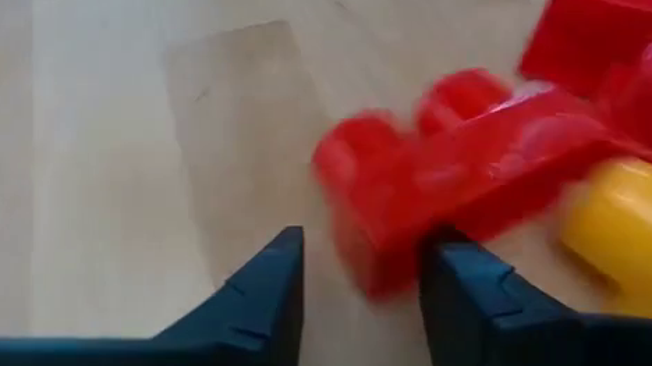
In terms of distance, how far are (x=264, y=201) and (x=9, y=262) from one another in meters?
0.072

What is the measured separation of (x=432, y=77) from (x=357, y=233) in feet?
0.256

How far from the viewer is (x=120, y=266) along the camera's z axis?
11.9cm

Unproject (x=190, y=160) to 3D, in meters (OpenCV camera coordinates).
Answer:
(-0.042, -0.007, 0.137)

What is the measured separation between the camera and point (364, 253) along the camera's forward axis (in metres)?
0.103

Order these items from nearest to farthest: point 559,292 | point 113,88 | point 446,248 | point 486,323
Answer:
point 486,323, point 446,248, point 559,292, point 113,88

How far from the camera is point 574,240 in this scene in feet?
0.371

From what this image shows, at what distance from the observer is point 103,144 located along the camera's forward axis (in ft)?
0.459

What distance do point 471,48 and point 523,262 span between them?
8.1 cm

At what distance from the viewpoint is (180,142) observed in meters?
0.141

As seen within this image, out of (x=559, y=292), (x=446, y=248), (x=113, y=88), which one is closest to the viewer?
(x=446, y=248)

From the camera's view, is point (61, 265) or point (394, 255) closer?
point (394, 255)

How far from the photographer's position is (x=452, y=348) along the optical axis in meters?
0.079

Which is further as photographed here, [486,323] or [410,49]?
[410,49]

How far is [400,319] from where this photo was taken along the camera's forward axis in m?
0.113

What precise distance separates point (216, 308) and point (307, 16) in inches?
5.23

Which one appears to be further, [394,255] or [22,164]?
[22,164]

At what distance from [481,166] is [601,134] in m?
0.031

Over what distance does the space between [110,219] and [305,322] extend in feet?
0.207

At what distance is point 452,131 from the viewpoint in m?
0.105

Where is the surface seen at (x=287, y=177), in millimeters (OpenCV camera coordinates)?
(-12, -2, 134)

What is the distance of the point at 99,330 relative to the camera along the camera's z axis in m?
0.110

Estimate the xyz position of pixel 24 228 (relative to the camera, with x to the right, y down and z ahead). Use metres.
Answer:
(-0.086, 0.013, 0.124)
